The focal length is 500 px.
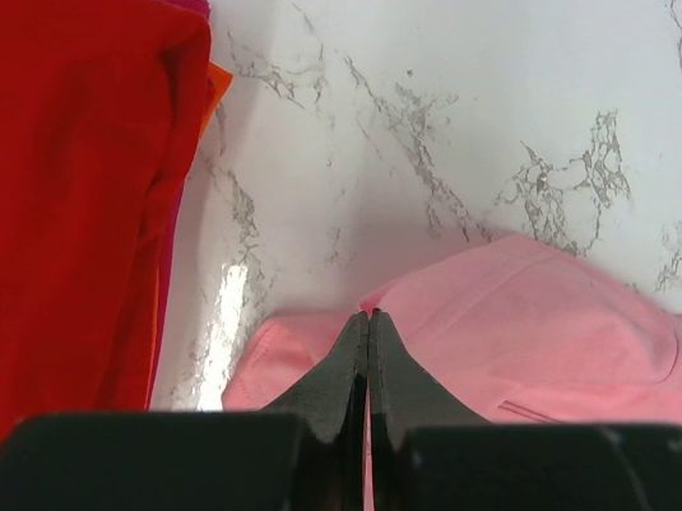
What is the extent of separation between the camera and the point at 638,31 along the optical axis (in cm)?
25.9

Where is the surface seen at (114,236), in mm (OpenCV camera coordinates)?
(-81, -7, 185)

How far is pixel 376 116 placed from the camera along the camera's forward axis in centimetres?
25.5

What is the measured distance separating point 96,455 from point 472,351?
0.238 metres

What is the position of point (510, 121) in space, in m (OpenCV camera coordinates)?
(0.089, -0.070, 0.258)

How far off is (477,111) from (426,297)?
100 mm

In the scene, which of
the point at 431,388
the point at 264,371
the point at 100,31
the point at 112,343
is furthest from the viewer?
the point at 264,371

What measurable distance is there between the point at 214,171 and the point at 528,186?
0.530 feet

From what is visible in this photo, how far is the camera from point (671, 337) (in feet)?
0.831

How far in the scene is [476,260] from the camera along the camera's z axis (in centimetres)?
25.5

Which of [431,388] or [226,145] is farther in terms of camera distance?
[226,145]

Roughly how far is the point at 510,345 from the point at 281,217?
0.441 ft

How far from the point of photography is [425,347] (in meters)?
0.251

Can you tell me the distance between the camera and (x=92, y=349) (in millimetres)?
182

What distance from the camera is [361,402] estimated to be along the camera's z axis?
0.088m

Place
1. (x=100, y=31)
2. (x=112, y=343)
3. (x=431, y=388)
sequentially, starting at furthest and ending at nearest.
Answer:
(x=112, y=343)
(x=100, y=31)
(x=431, y=388)

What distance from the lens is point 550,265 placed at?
0.255 metres

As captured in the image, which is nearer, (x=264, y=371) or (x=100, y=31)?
(x=100, y=31)

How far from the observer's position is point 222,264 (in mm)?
254

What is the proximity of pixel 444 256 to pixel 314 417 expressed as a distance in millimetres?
193

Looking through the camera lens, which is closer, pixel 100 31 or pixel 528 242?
pixel 100 31

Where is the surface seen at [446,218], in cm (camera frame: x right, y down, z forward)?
(5.5, -1.9, 25.8)

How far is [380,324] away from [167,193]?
0.111 metres
